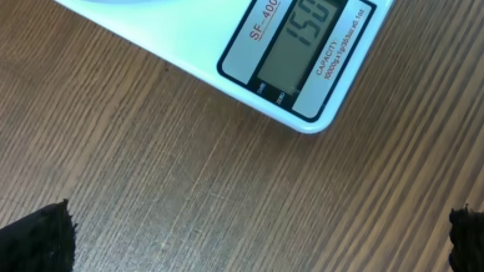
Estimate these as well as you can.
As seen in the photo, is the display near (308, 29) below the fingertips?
No

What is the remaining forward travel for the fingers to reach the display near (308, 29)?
12.2 cm

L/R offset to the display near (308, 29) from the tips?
Right 1.9 cm

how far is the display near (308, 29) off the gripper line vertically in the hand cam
Up 0.9 cm

